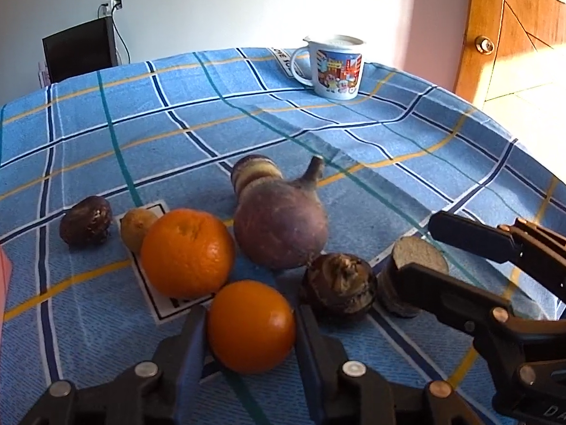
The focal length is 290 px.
Q: Pulled directly away from the camera, would the printed mug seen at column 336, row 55 lead the way ahead of the dark wrinkled fruit seen at column 86, row 222?
A: yes
Q: Under the rule 'ignore the printed mug unless it is the farther of it and the dark wrinkled fruit seen at column 86, row 222 from the lens', is the printed mug ignored?
A: no
Q: Shifting the dark wrinkled fruit seen at column 86, row 222 which way, left or right in the camera view, would widen the horizontal gap between it and the orange seen at column 251, row 322?
A: left
Q: Would you need to subtract from the dark wrinkled fruit seen at column 86, row 222's x-coordinate to reach the centre's x?
A: no
Q: Would pulling the printed mug toward the orange seen at column 251, row 322 mean dragging it to the right in the image?
A: no
